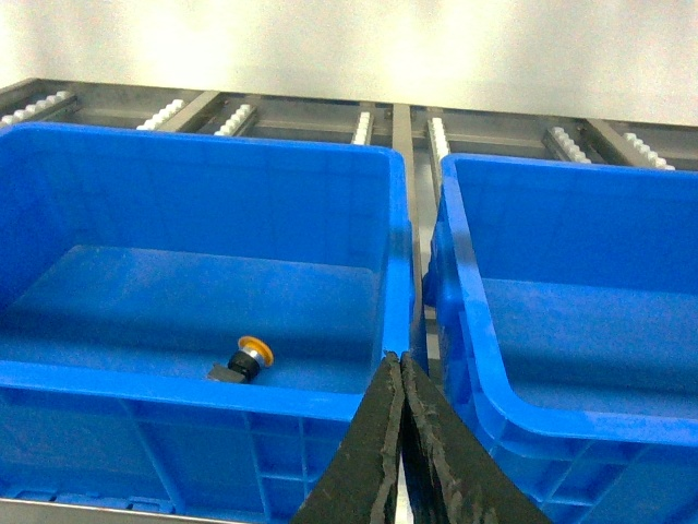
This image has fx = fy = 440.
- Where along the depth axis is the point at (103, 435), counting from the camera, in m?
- It's 0.257 m away.
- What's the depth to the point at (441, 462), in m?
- Somewhere near 0.068 m.
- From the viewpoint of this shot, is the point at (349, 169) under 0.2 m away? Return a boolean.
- false
